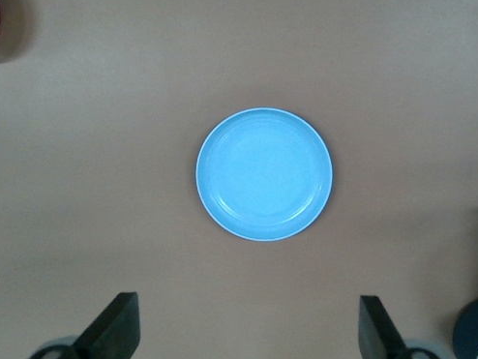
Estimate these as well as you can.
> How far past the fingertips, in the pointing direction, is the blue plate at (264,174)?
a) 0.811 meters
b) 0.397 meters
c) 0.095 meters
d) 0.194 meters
b
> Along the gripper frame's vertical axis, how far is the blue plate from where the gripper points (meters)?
up: 0.004 meters
